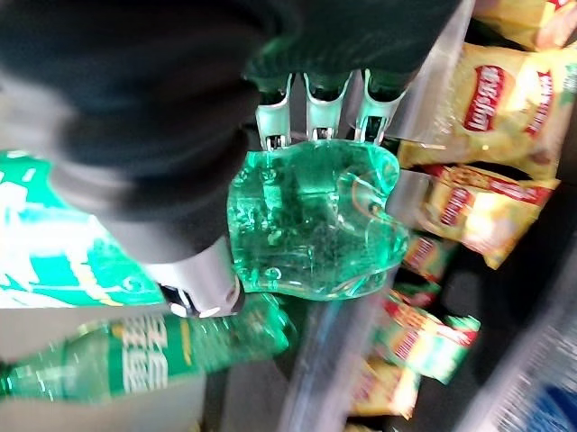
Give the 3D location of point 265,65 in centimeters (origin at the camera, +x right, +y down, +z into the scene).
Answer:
(-0.3, -4.4, 7.7)

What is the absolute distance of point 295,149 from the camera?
13.5 centimetres

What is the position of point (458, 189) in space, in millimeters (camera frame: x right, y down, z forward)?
(283, -62, 441)

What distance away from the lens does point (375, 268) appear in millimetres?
127

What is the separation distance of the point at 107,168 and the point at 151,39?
0.02 meters

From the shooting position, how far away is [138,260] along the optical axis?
3.00 inches

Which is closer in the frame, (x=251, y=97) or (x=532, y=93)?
(x=251, y=97)

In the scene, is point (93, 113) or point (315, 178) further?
point (315, 178)

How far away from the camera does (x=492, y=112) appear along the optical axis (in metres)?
0.38

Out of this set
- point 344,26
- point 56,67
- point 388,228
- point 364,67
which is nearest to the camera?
point 56,67

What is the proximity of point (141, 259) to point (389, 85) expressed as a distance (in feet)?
0.37

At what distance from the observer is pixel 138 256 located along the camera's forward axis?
0.07 meters

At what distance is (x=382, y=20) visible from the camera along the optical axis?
62 mm

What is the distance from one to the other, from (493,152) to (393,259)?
1.307 ft

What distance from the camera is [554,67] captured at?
1.166ft

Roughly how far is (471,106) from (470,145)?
0.05m

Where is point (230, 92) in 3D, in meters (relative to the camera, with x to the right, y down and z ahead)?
(-0.009, -0.027, 0.056)

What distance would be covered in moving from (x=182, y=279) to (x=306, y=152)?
83 millimetres

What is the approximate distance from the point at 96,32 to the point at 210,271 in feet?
0.20

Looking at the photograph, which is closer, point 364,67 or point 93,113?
point 93,113

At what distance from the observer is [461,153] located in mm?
416

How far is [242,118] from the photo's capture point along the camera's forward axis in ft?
0.20

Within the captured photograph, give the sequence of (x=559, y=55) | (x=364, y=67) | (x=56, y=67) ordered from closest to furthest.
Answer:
(x=56, y=67), (x=364, y=67), (x=559, y=55)
